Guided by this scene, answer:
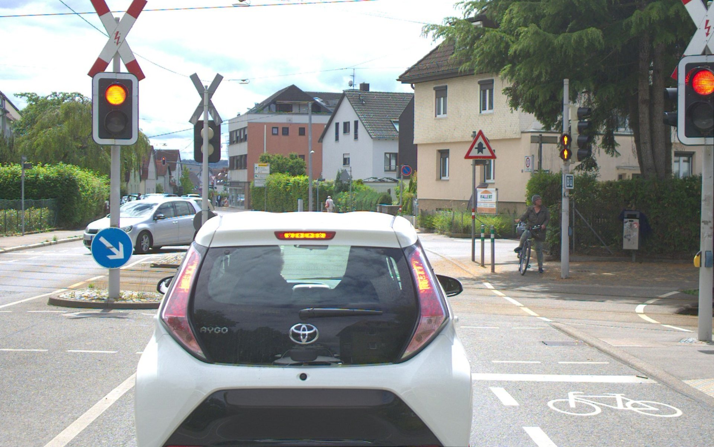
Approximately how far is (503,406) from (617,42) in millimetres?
18223

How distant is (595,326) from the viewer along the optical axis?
56.7 feet

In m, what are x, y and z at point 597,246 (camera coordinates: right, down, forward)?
(5.60, 0.62, 29.39)

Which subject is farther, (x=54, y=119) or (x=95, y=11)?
(x=54, y=119)

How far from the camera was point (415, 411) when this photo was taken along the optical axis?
5800 mm

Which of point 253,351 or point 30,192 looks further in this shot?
point 30,192

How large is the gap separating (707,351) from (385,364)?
29.8ft

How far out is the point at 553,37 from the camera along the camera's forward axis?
25525 millimetres

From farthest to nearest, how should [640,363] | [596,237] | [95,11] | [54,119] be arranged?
[54,119] > [596,237] > [95,11] > [640,363]

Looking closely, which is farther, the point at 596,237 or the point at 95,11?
the point at 596,237

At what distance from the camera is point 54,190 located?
182 feet

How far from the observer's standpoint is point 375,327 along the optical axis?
5876mm

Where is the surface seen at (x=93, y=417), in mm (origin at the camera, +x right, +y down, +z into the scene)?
(-1825, 1379, 8918)

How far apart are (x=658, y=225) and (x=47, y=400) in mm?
20953

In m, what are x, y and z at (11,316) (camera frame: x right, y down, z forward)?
(-4.39, 1.24, 16.30)

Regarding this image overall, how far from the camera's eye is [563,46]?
25787 millimetres

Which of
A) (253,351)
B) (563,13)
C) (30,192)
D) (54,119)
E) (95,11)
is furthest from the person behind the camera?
(54,119)

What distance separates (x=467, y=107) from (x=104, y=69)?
38.9 metres

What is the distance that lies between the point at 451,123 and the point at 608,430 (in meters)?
48.7

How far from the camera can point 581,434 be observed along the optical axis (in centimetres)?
862

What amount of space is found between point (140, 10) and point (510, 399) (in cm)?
1005

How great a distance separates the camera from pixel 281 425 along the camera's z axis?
5.96 m

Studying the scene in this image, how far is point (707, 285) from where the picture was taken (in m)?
24.8
